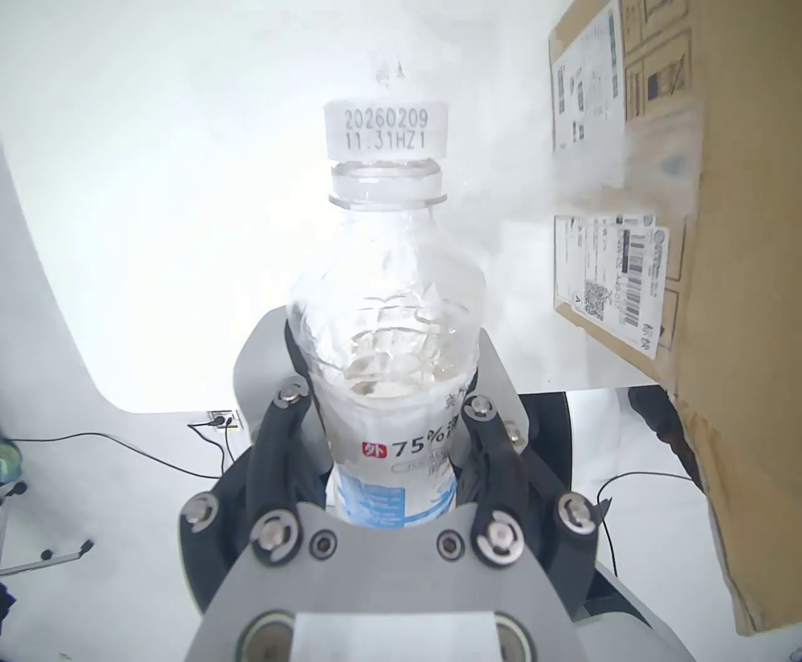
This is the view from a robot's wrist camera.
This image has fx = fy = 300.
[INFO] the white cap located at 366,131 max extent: 3.0 cm
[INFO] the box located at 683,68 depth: 10.4 cm
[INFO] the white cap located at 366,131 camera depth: 6.9 cm
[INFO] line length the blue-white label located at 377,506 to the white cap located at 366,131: 12.1 cm
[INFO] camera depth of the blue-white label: 11.2 cm
